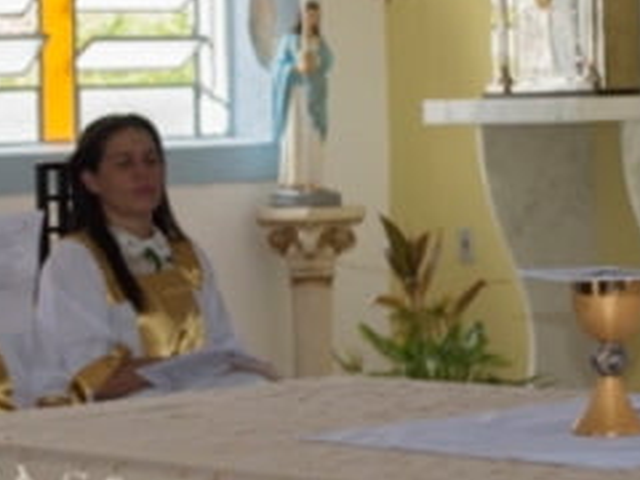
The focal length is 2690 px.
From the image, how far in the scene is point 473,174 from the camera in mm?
11001

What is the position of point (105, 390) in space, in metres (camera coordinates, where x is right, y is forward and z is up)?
(-0.48, 6.01, -0.34)

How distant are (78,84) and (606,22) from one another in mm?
2377

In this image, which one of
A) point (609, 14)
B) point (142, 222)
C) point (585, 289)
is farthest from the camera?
point (609, 14)

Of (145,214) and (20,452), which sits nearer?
(20,452)

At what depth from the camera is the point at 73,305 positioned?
20.2 feet

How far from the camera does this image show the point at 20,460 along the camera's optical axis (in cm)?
325

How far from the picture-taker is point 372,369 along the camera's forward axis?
452 inches

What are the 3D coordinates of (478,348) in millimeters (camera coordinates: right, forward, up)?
(628, 10666, -427)

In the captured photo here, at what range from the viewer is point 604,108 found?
10013 mm

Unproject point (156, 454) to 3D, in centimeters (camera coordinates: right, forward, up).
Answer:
(-19, 315, -25)

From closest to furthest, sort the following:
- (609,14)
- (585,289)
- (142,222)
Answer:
(585,289)
(142,222)
(609,14)

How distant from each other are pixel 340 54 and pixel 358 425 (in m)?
8.22

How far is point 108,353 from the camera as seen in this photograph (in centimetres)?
614

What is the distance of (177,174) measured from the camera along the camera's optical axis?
11.1 metres

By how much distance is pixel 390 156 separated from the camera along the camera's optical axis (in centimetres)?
1166

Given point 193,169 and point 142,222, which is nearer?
point 142,222

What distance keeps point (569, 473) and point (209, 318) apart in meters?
3.57

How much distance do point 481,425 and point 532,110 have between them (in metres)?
7.03

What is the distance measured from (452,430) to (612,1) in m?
7.15

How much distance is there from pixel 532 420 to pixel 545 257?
742cm

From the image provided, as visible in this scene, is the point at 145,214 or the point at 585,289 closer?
the point at 585,289

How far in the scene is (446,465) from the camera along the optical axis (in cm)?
294
